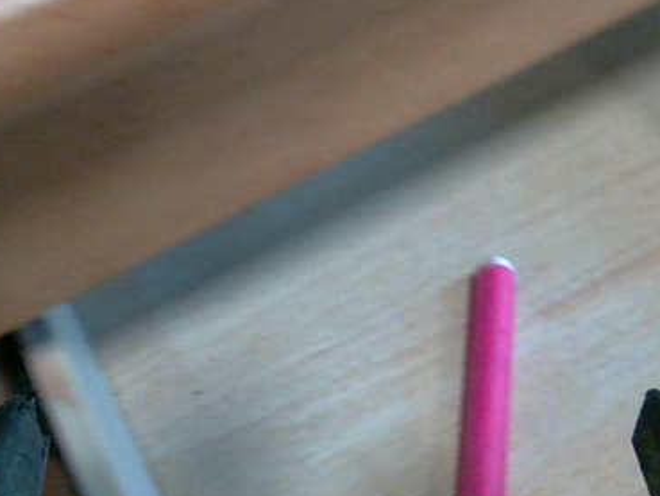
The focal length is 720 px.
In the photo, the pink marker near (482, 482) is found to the right of the gripper.
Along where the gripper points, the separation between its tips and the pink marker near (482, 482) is 0.098 m.
